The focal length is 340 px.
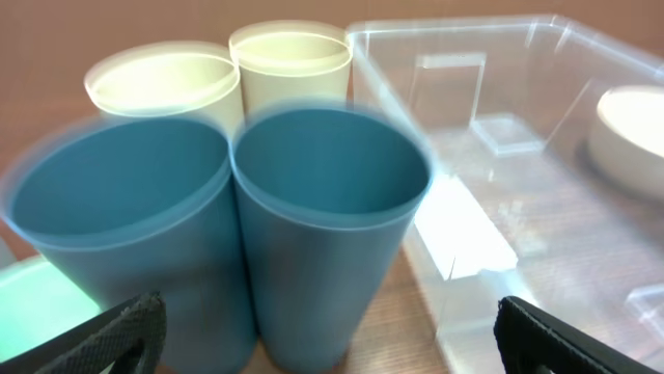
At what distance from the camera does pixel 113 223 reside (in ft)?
0.615

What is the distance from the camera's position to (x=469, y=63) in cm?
42.1

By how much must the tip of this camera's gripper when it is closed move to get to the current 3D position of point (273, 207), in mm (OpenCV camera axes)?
(-21, -27, 29)

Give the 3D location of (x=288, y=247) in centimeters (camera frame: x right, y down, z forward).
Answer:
(-1.8, 2.4, 13.5)

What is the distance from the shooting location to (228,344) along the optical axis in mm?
207

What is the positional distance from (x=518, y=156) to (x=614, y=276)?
0.586 ft

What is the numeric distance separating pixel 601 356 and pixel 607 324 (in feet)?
0.910

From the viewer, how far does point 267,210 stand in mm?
126

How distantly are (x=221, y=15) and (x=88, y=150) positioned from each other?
0.446m

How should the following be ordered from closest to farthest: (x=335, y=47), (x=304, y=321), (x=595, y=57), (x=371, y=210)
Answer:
(x=304, y=321) < (x=371, y=210) < (x=335, y=47) < (x=595, y=57)

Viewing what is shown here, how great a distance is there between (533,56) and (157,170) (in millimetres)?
454

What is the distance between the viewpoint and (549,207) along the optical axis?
36.4 cm

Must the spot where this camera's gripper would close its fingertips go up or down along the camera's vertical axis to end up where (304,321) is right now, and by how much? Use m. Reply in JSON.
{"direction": "down", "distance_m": 0.036}

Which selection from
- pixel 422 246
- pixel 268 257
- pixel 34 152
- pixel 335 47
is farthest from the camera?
pixel 34 152

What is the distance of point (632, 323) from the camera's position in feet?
0.879

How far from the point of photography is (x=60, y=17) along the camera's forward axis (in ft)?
1.563

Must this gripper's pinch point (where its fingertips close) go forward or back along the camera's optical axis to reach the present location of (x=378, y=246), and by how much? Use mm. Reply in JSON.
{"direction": "forward", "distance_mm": 39}

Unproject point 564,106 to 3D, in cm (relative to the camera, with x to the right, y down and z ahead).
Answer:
(29.0, -10.2, 41.8)

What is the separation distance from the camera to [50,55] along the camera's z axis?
503 millimetres

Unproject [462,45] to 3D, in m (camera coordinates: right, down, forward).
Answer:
(0.157, -0.174, 0.408)

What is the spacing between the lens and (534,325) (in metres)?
0.077

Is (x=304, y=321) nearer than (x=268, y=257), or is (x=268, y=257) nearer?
(x=268, y=257)

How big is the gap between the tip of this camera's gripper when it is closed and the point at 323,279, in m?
0.051

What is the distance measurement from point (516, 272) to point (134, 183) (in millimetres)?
309

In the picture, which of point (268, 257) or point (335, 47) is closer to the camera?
point (268, 257)

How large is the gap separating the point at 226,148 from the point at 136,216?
8.4 cm

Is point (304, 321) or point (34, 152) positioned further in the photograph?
point (34, 152)
